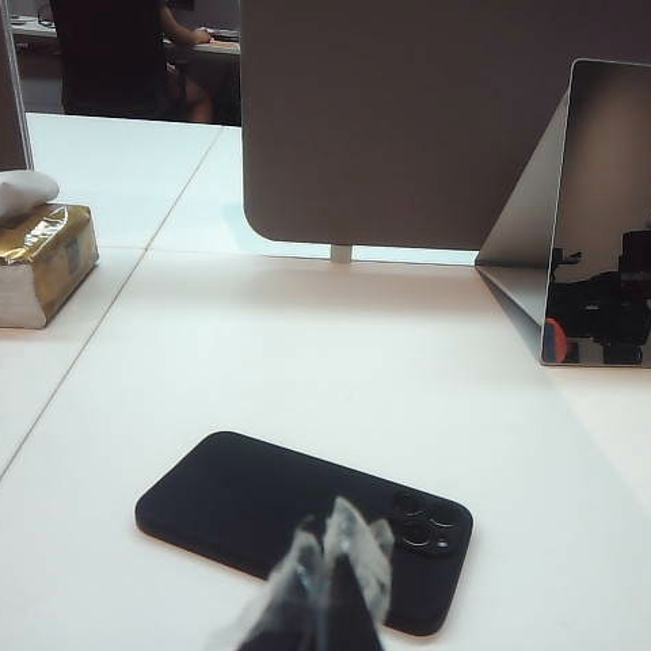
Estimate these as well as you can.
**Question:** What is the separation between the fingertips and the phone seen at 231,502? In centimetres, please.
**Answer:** approximately 24.1 centimeters

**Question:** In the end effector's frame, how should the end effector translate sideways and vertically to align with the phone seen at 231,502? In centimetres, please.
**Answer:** left by 7.1 centimeters / down by 15.5 centimeters

